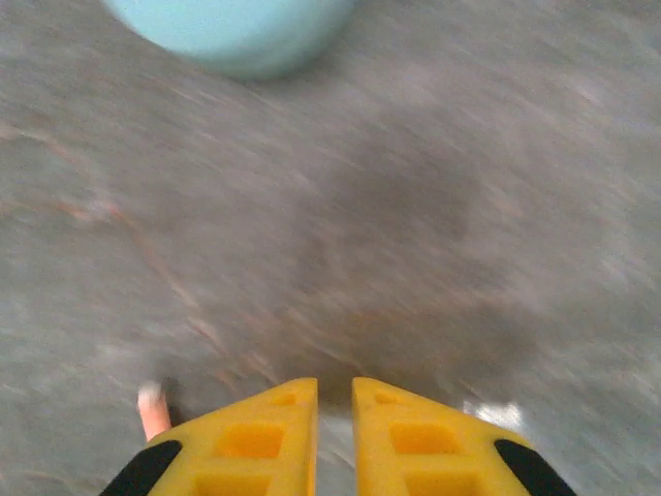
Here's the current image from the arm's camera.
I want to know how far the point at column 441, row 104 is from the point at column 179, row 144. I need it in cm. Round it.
6
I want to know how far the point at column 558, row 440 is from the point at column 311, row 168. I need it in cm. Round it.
8
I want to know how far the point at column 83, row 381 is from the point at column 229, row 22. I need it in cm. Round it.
10
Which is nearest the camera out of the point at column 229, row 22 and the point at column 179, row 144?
point at column 229, row 22
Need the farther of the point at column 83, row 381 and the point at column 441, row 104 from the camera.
point at column 83, row 381
